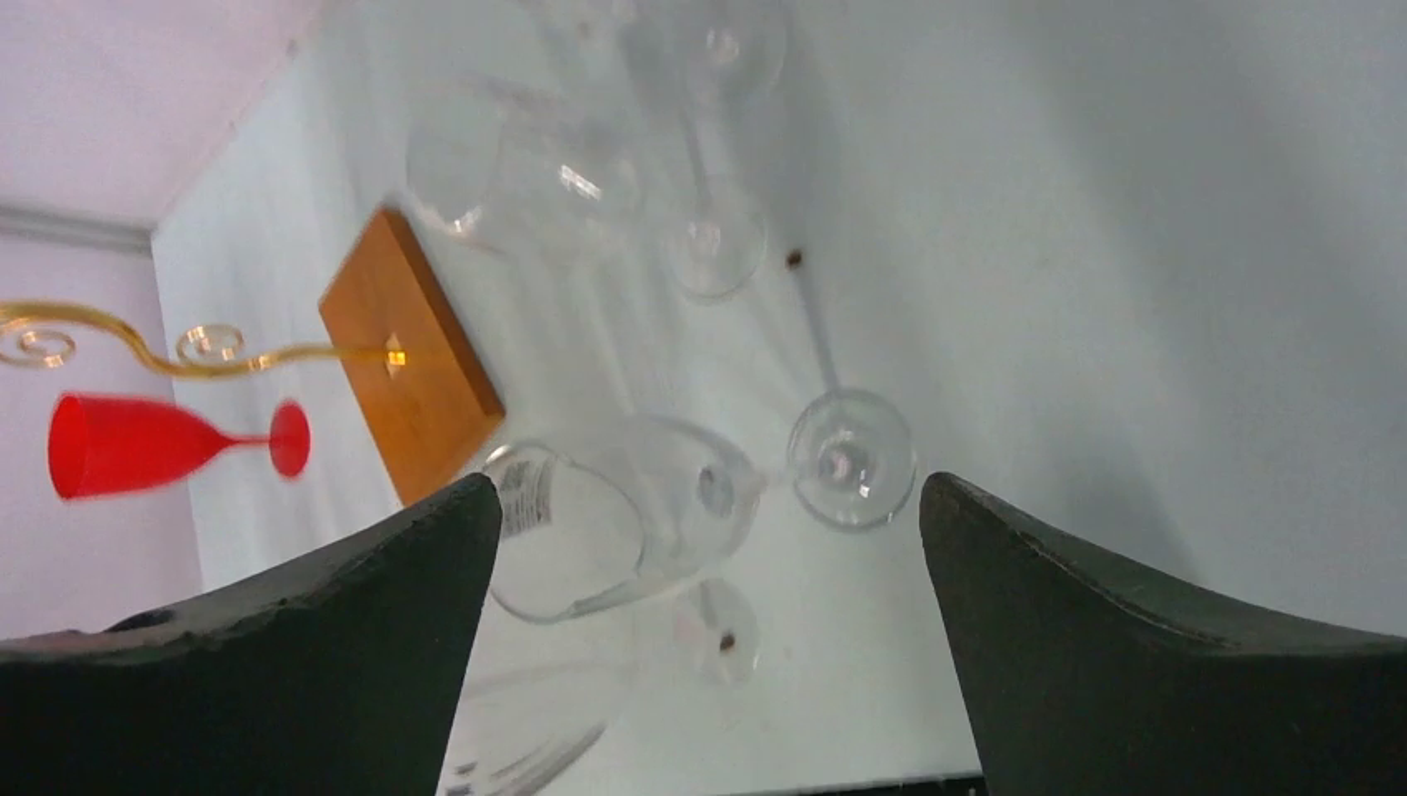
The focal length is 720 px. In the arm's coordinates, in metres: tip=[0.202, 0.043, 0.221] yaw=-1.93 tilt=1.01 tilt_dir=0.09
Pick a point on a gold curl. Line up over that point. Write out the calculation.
Gold curl: pixel (50, 347)
Spot straight below the gripper: (979, 430)
Offset right in the image ~ -0.427 m
Offset up in the image ~ 0.045 m
Image right, in the arm's axes = (cos(yaw), sin(yaw)) = (cos(-1.93), sin(-1.93)) = (-0.352, -0.936)
Image up, in the arm's axes = (-sin(yaw), cos(yaw)) = (0.936, -0.352)
Move = offset right * image right + offset up * image up = -0.427 * (-0.352, -0.936) + 0.045 * (0.936, -0.352) = (0.192, 0.384) m
Goal = tip + move = (0.202, 0.043) + (0.192, 0.384) = (0.394, 0.427) m
Length of the move = sqrt(0.192**2 + 0.384**2) = 0.429 m
Lined up already (within 0.02 m)? 0.429 >= 0.02, so no
